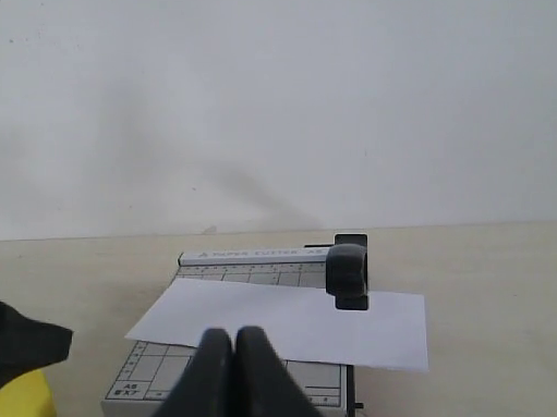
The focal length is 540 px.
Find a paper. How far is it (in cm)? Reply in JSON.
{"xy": [384, 336], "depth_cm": 41.9}
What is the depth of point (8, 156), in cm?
75.1
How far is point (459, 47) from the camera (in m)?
0.576
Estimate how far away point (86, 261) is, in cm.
72.0
